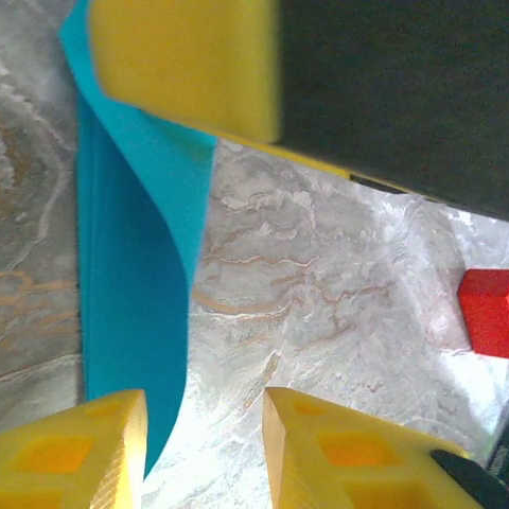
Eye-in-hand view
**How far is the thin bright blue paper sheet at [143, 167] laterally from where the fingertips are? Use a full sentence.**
The lateral offset of the thin bright blue paper sheet at [143, 167] from the gripper fingertips is 1.6cm to the left.

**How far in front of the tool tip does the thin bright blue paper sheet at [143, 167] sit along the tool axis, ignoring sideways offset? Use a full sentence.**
Measured along the approach axis, the fingertips are short of the thin bright blue paper sheet at [143, 167] by 4.3cm.

